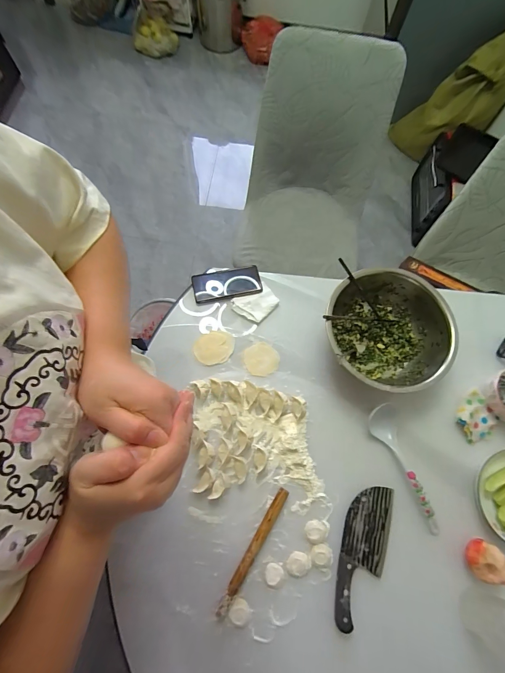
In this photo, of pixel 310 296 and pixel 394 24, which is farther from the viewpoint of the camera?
pixel 394 24

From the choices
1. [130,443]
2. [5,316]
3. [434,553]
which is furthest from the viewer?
[434,553]

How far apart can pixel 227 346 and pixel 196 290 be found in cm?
16.2

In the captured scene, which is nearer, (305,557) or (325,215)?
(305,557)

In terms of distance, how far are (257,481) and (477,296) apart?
27.94 inches

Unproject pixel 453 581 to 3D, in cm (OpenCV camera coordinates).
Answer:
(38.5, 46.8, 61.4)

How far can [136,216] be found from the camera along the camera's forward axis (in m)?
1.859

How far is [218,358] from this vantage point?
729mm

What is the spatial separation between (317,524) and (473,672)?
0.347 meters

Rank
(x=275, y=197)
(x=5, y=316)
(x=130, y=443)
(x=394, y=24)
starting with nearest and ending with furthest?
(x=5, y=316) → (x=130, y=443) → (x=275, y=197) → (x=394, y=24)

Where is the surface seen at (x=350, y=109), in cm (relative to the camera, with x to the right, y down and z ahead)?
(32.2, -74.5, 105.3)

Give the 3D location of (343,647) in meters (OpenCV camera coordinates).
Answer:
(0.161, 0.550, 0.568)

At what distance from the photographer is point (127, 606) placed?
22.46 inches

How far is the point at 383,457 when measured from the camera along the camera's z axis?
0.664 meters

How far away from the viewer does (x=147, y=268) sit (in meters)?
1.717

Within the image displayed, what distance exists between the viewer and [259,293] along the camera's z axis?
78.4 cm

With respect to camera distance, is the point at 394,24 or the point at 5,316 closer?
the point at 5,316

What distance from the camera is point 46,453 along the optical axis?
240mm

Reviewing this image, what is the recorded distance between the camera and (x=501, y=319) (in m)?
0.796

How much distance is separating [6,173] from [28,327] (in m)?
0.130

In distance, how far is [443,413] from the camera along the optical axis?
0.696m

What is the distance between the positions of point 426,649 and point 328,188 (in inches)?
52.62

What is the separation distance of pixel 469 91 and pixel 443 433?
6.234 feet
